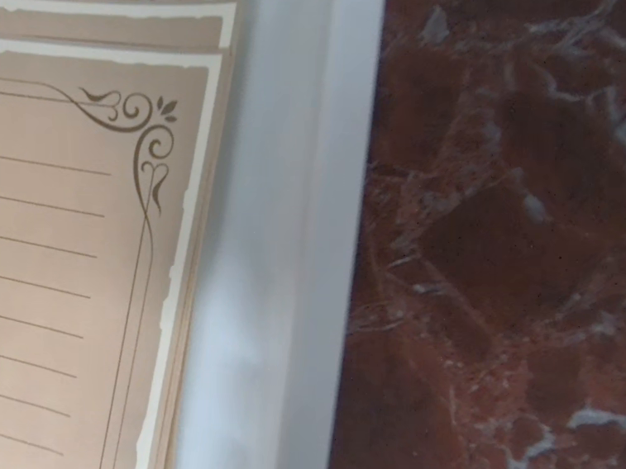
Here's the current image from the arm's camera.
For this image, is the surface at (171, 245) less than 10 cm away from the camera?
No.
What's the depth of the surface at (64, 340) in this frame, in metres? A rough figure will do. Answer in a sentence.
The estimated depth of the surface at (64, 340) from the camera is 0.16 m.
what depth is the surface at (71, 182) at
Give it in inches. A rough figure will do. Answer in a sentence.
The camera is separated from the surface at (71, 182) by 6 in.
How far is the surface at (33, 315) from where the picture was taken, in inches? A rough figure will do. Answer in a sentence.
From where the picture was taken, the surface at (33, 315) is about 6 in away.
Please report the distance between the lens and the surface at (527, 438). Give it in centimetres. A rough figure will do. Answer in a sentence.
The surface at (527, 438) has a depth from the camera of 18 cm.
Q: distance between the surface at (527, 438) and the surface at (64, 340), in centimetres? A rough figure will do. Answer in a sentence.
The actual distance between the surface at (527, 438) and the surface at (64, 340) is close to 13 cm.
